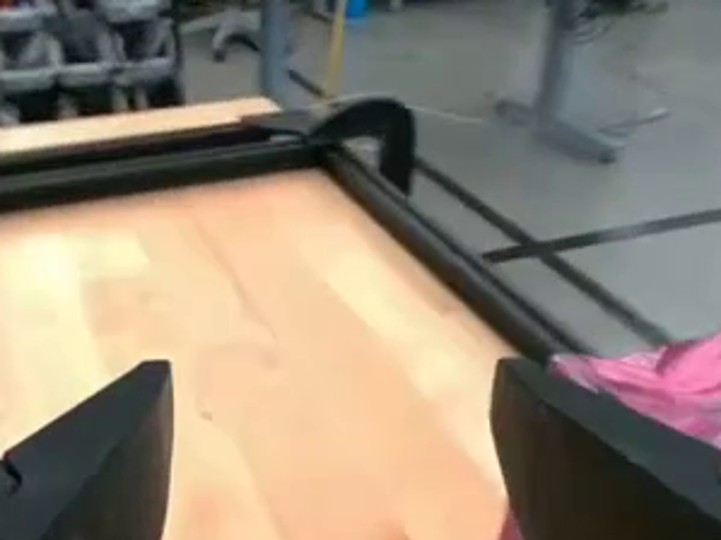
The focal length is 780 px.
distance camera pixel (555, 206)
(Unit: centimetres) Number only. 255.5
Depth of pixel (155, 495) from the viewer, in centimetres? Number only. 9.2
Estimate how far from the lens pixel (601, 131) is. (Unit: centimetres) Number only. 316.9
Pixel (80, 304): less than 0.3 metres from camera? No.
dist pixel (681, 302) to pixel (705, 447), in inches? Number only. 85.3
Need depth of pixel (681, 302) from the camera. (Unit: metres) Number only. 2.106
